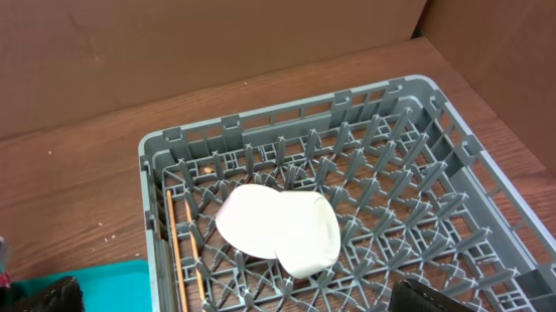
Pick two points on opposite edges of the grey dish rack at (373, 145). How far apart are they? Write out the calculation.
Physical size ≈ 49.5 cm
Edges: (147, 222), (533, 212)
Size in pixels = √((533 − 147)² + (222 − 212)²) = 386 px
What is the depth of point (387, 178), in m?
0.55
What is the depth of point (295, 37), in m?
0.65
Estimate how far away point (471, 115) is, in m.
0.61
